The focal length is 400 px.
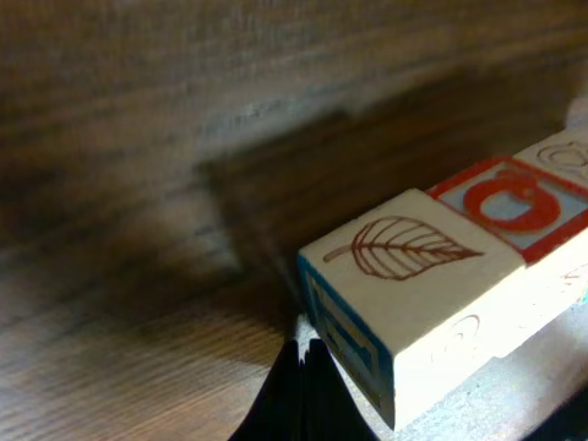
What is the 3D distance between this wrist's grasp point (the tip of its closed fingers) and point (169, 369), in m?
0.031

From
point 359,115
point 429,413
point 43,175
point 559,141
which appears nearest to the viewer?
point 43,175

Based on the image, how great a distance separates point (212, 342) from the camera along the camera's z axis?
0.085 metres

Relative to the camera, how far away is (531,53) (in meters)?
0.091

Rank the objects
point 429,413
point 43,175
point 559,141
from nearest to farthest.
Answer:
1. point 43,175
2. point 559,141
3. point 429,413

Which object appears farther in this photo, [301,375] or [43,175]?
[301,375]

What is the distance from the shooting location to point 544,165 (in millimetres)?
100

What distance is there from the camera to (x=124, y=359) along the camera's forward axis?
0.247 ft

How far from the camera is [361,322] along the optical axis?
68 millimetres

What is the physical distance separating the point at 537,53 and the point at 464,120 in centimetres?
2.5

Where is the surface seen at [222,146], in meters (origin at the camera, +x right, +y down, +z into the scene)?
(-0.011, -0.012, 0.065)

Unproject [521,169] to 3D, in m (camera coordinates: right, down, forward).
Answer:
(0.055, -0.012, 0.093)

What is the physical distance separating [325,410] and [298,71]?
0.055 metres

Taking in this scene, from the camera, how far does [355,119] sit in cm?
7.5

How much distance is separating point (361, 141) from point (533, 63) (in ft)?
0.169

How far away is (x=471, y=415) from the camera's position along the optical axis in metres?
0.216

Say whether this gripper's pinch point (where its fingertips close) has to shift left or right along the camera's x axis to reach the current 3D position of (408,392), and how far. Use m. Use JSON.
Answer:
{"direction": "right", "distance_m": 0.019}

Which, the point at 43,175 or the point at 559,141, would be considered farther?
the point at 559,141

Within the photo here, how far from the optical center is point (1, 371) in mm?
65

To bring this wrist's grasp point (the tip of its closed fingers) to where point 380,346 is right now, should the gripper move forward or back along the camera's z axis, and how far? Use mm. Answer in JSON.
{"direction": "back", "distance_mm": 30}

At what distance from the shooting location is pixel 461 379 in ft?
0.268

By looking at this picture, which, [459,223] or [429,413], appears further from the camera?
[429,413]

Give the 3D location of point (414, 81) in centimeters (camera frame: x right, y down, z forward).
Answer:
(2.4, -2.7, 7.8)

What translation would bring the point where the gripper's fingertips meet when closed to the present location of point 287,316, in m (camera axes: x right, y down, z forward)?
(-0.004, -0.011, -0.002)

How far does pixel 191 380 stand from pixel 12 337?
0.037 m
